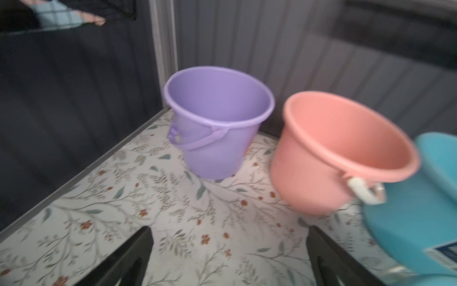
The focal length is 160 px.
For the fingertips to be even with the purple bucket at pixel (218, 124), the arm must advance 6.3 inches.
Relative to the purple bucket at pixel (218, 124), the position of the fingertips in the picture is lower.
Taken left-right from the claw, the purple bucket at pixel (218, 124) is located 0.6 inches left.
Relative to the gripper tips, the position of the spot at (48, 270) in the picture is lower.
